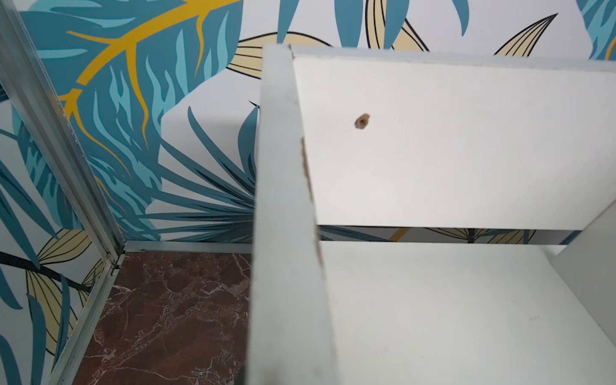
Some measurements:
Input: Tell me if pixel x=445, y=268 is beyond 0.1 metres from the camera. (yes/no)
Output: yes
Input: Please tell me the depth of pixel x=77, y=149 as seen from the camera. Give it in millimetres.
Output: 360 millimetres
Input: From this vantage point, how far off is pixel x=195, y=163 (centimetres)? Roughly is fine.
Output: 40 centimetres
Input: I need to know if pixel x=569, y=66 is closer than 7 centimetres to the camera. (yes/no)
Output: no
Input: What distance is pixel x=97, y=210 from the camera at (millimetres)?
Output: 411 millimetres
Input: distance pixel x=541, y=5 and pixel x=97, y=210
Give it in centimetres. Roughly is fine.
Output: 61 centimetres
